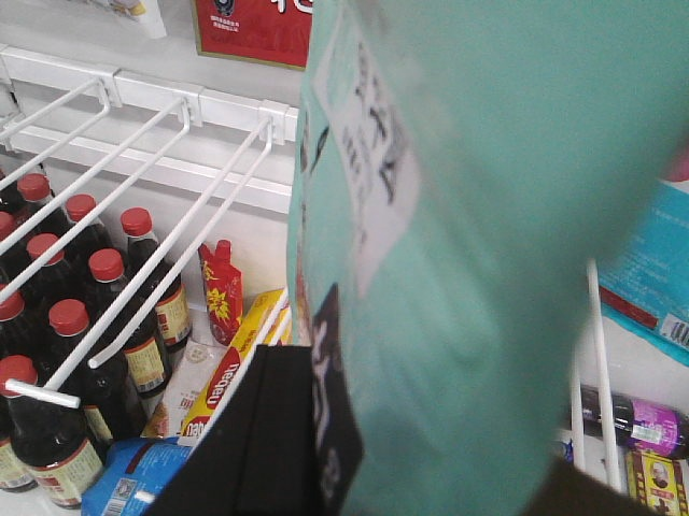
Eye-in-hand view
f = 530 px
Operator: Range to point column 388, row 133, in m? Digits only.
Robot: 0.078
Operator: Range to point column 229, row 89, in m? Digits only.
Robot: 0.515
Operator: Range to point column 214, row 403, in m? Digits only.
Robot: 0.588
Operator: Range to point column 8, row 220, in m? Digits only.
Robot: 0.572
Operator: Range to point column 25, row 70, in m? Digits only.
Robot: 0.540
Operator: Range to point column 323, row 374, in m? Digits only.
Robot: 0.088
